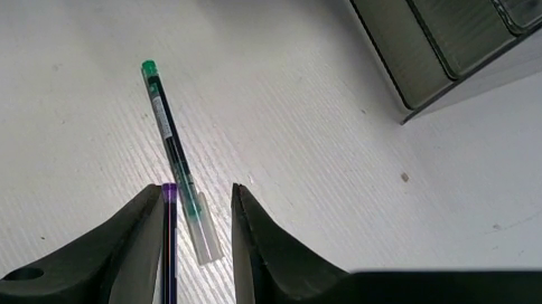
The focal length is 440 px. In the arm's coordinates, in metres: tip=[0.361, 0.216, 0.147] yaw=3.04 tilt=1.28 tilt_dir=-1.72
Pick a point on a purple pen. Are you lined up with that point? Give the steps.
Purple pen: pixel (168, 277)
Going straight down, the gripper lands at: (172, 252)
Gap right in the picture: about -0.001 m
Gap up in the picture: about -0.015 m
Picture right, in the arm's axes = (cos(yaw), sin(yaw)) = (cos(3.04), sin(3.04)) = (-0.995, 0.101)
Picture up, in the arm's axes = (-sin(yaw), cos(yaw)) = (-0.101, -0.995)
Move = gap right * picture right + gap up * picture up = -0.001 * (-0.995, 0.101) + (-0.015) * (-0.101, -0.995) = (0.003, 0.015) m
Target = tip + move = (0.361, 0.216) + (0.003, 0.015) = (0.364, 0.231) m
Length of the move = sqrt(0.003^2 + 0.015^2) = 0.015 m
Lined up (within 0.02 m)? 0.015 < 0.02, so yes
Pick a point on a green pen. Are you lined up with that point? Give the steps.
Green pen: pixel (194, 201)
Going straight down, the gripper lands at: (172, 252)
Gap right in the picture: about 0.012 m
Gap up in the picture: about 0.031 m
Picture right, in the arm's axes = (cos(yaw), sin(yaw)) = (cos(3.04), sin(3.04)) = (-0.995, 0.101)
Picture up, in the arm's axes = (-sin(yaw), cos(yaw)) = (-0.101, -0.995)
Move = gap right * picture right + gap up * picture up = 0.012 * (-0.995, 0.101) + 0.031 * (-0.101, -0.995) = (-0.015, -0.030) m
Target = tip + move = (0.361, 0.216) + (-0.015, -0.030) = (0.346, 0.186) m
Length of the move = sqrt((-0.015)^2 + (-0.030)^2) = 0.034 m
Lined up (within 0.02 m)? 0.034 >= 0.02, so no
